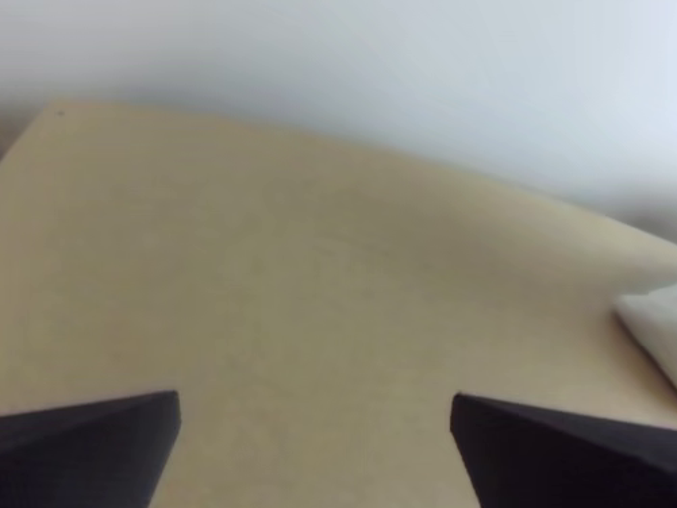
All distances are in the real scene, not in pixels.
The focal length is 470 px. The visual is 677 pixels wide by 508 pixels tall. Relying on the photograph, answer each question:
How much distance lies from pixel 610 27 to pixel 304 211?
0.434 meters

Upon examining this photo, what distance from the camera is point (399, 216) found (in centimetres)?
38.5

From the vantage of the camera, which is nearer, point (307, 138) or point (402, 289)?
point (402, 289)

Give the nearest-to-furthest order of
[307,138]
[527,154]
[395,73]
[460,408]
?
[460,408] < [307,138] < [395,73] < [527,154]

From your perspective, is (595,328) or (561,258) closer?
(595,328)

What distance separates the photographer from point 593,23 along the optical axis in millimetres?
440

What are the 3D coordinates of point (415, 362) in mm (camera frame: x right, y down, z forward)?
(49, 68, 284)

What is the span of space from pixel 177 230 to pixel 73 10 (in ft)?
1.113

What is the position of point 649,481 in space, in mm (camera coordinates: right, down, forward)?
(42, 29, 46)

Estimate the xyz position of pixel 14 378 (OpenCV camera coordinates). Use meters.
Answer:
(-0.176, 0.065, 0.202)

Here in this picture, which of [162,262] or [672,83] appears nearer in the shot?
[162,262]

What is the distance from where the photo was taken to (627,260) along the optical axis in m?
0.459

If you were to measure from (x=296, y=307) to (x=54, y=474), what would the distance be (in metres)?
0.237

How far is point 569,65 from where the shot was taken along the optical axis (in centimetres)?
48.3

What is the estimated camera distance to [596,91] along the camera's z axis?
0.505 metres

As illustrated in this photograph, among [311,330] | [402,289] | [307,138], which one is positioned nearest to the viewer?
[311,330]

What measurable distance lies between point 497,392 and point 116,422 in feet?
0.861

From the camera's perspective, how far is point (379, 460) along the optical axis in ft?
0.757

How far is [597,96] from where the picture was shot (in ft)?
1.676

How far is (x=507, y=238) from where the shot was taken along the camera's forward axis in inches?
16.14

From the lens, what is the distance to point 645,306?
1.210 feet

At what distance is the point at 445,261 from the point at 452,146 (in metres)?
0.263

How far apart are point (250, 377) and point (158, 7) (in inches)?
16.13
